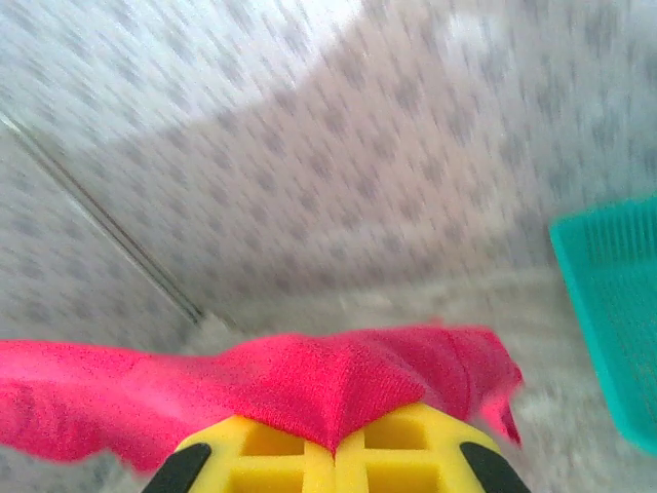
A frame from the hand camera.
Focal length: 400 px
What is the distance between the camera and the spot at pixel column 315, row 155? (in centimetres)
The spot at pixel column 315, row 155 sits about 66.7 centimetres away.
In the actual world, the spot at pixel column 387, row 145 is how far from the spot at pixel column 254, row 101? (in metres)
Somewhere around 0.220 metres.
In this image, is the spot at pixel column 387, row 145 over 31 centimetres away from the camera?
yes
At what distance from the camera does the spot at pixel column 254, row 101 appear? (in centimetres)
The camera is 62.5 centimetres from the spot at pixel column 254, row 101.
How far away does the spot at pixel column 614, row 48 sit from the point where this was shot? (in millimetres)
It's 464 millimetres away.
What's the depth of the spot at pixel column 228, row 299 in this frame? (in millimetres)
I'd estimate 1031 millimetres.
